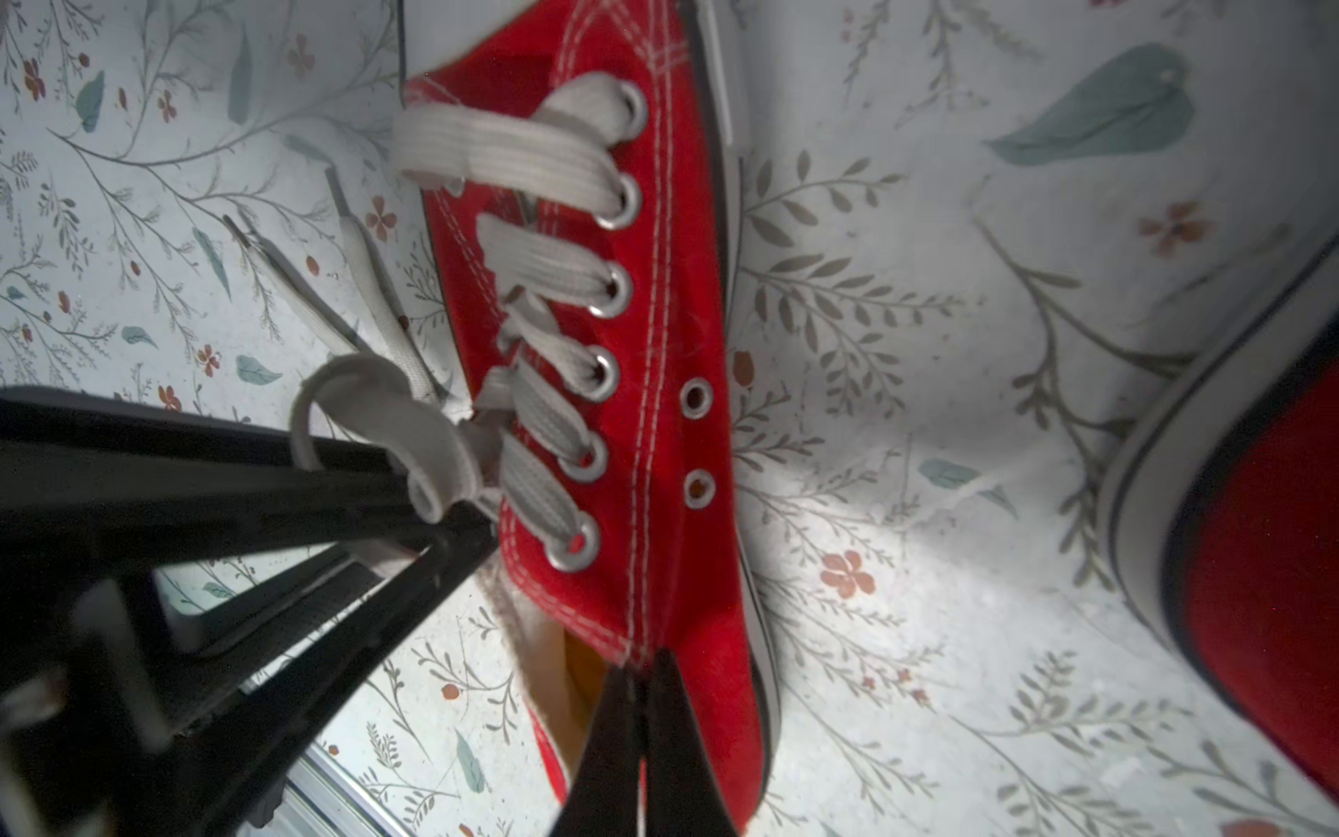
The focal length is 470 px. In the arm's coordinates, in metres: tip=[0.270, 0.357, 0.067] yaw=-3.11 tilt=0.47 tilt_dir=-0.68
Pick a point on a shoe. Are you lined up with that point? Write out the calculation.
Shoe: pixel (1192, 448)
Going straight down, the gripper lands at: (716, 554)
Error right in the image ≈ 0.092 m
Error up in the image ≈ 0.045 m
Image right, in the arm's axes = (cos(yaw), sin(yaw)) = (cos(-3.11), sin(-3.11)) = (-1.000, -0.032)
Image up, in the arm's axes = (-sin(yaw), cos(yaw)) = (0.032, -1.000)
Move = error right × image right + error up × image up = 0.092 × (-1.000, -0.032) + 0.045 × (0.032, -1.000) = (-0.091, -0.048) m
Goal = tip + move = (0.270, 0.357) + (-0.091, -0.048) = (0.179, 0.309) m
Distance to move = √((-0.091)² + (-0.048)²) = 0.103 m
Lined up (within 0.02 m)? 0.103 ≥ 0.02, so no
